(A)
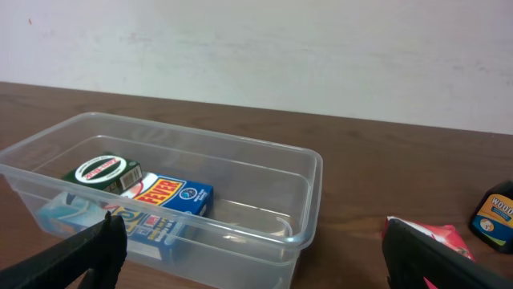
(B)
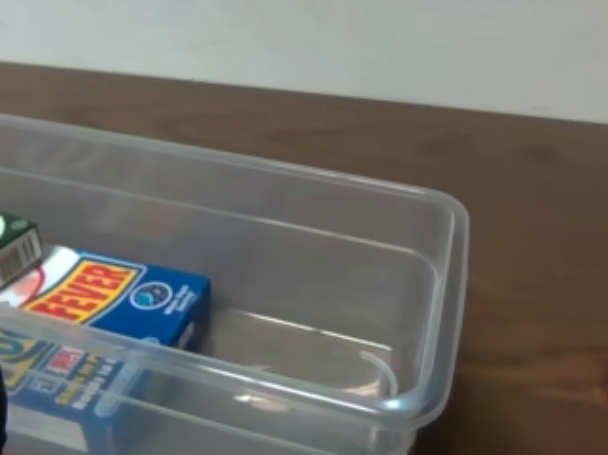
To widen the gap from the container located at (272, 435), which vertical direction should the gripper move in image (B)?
up
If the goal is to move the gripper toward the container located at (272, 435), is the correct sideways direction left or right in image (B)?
left
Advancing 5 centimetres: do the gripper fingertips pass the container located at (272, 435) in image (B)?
no
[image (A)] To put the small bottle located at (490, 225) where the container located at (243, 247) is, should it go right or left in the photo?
left
